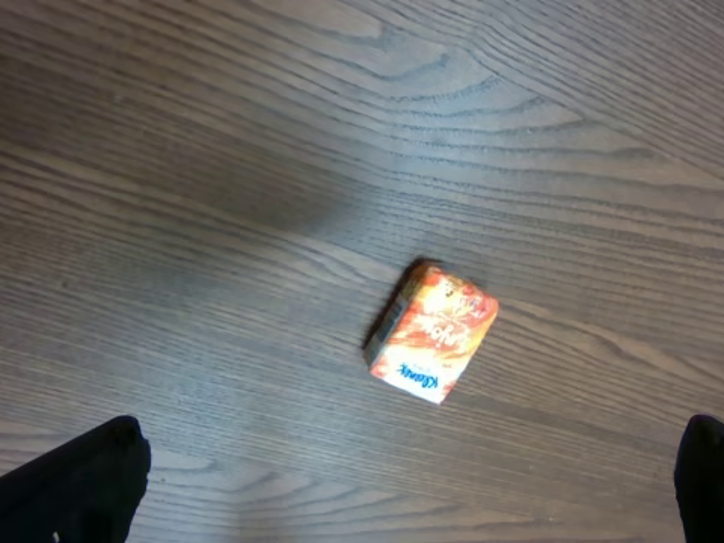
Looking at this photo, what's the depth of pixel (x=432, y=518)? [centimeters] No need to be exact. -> 37 centimeters
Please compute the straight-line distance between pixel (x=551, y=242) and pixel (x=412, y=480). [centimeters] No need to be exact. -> 19 centimeters
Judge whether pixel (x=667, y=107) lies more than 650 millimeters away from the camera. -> Nope
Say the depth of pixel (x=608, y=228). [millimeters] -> 308 millimeters
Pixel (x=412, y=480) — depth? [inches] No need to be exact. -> 14 inches
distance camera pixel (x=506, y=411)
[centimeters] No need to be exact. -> 34 centimeters
